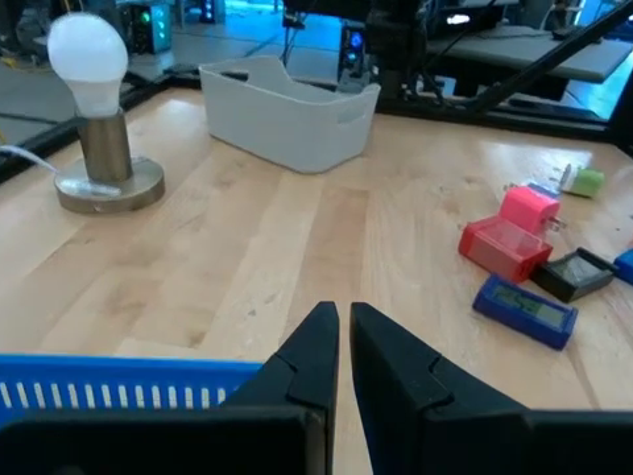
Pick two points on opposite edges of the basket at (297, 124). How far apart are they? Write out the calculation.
True size ≈ 20.7 cm
Edge pixels: (204, 92), (367, 136)
Size in the image = sqrt((367 - 204)^2 + (136 - 92)^2) = 169 px
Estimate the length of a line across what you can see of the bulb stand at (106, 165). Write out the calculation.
True size ≈ 8.2 cm
Edge pixels: (98, 117), (115, 211)
Size in the image = sqrt((115 - 98)^2 + (211 - 117)^2) = 96 px
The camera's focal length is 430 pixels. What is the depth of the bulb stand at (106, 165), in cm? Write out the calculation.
Depth = focal length * true size / size in the image = 430 * 8.2 / 96 = 36.7 cm
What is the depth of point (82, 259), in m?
0.331
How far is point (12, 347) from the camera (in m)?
0.258
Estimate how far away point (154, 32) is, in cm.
406.7
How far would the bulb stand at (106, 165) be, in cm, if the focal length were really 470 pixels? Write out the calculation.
Depth = focal length * true size / size in the image = 470 * 8.2 / 96 = 40.1 cm
